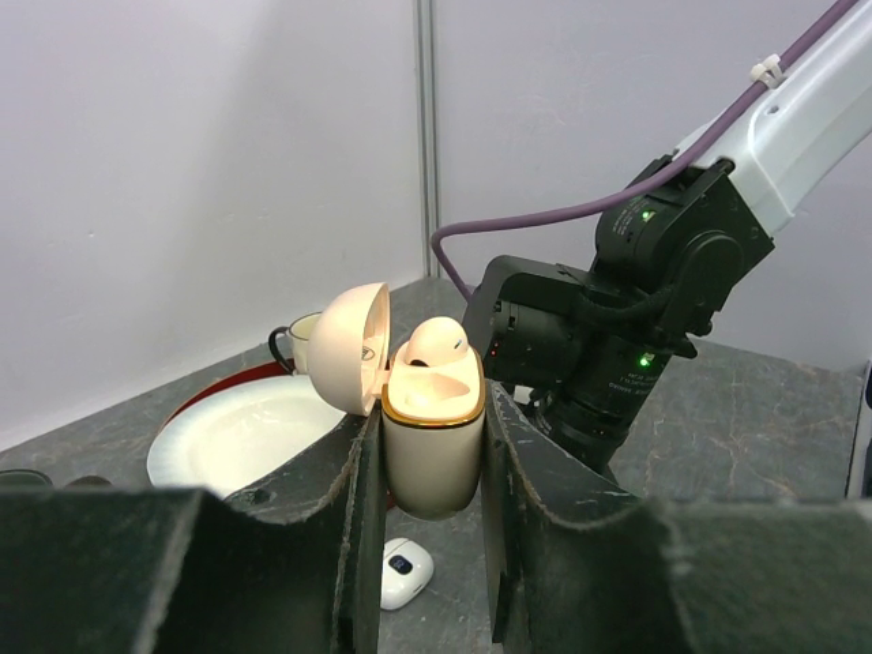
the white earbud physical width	1.4 centimetres.
